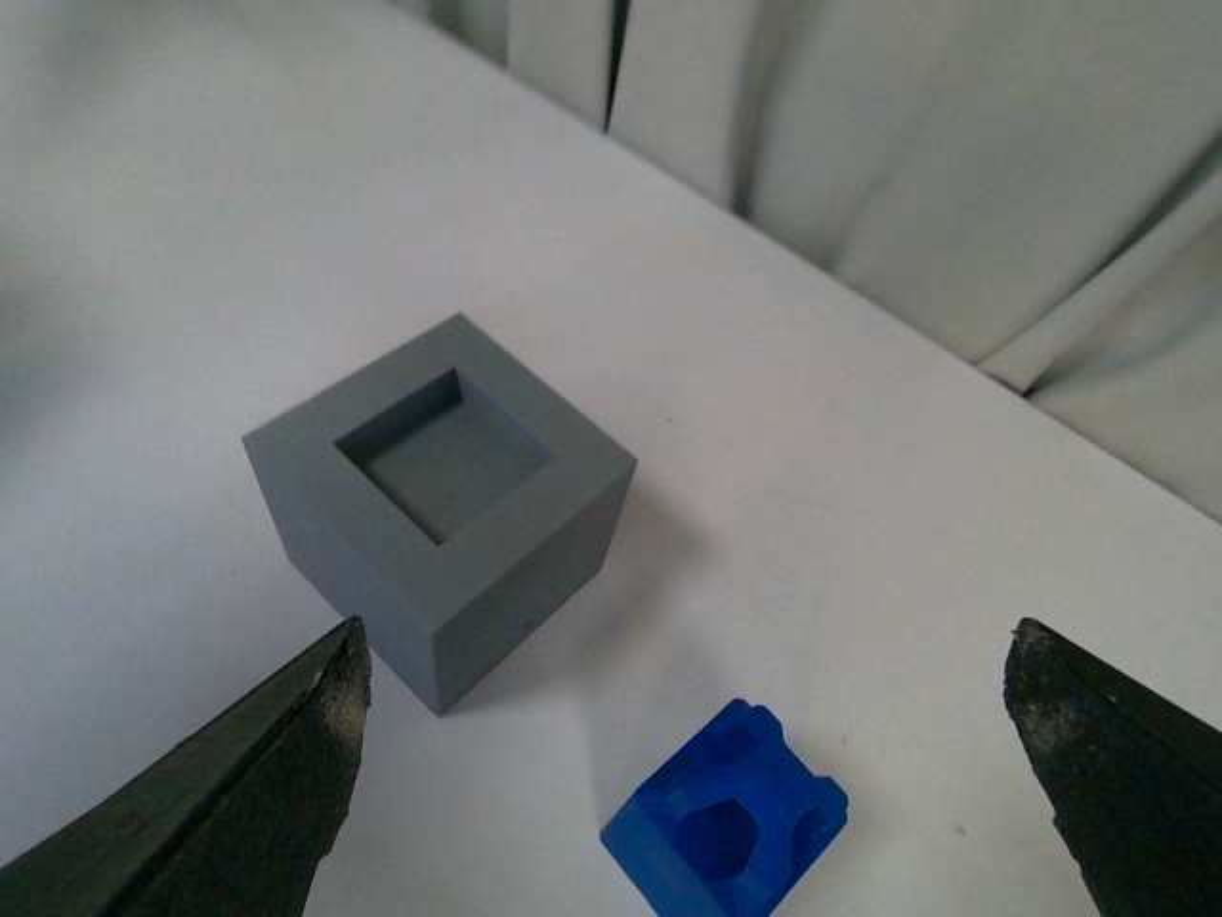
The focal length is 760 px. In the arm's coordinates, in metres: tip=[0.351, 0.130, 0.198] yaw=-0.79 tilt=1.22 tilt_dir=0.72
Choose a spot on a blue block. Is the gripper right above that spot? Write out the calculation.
Blue block: at (715, 839)
Going straight down, the gripper lands at: (529, 907)
Error right in the picture ≈ 0.044 m
Error up in the picture ≈ 0.007 m
Picture right, in the arm's axes = (cos(yaw), sin(yaw)) = (cos(-0.79), sin(-0.79)) = (0.704, -0.710)
Picture up, in the arm's axes = (-sin(yaw), cos(yaw)) = (0.710, 0.704)
Move = error right · picture right + error up · picture up = 0.044 · (0.704, -0.710) + 0.007 · (0.710, 0.704) = (0.036, -0.026) m
Goal = tip + move = (0.351, 0.130) + (0.036, -0.026) = (0.387, 0.104) m
Distance to move = √(0.036² + (-0.026)²) = 0.044 m
Lined up (within 0.02 m)? 0.044 ≥ 0.02, so no
